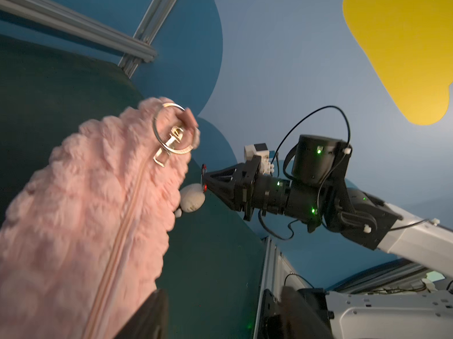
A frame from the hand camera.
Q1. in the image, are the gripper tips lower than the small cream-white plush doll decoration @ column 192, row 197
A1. yes

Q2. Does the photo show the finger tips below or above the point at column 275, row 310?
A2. above

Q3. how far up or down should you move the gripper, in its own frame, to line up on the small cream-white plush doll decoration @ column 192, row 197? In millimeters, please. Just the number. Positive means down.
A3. 92

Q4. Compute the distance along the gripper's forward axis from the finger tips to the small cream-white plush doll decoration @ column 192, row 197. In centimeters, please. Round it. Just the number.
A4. 23

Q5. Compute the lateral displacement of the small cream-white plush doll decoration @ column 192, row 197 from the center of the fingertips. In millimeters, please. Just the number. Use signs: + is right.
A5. -57

